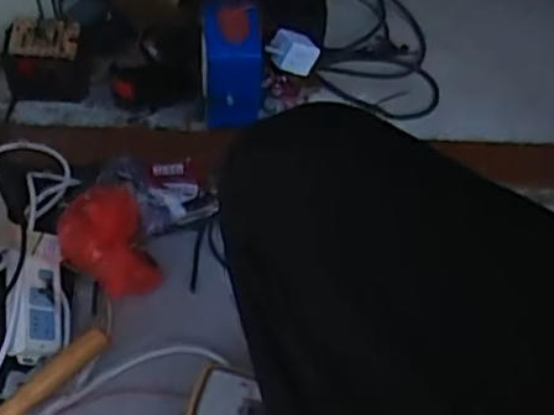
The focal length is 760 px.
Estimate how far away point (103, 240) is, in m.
0.816
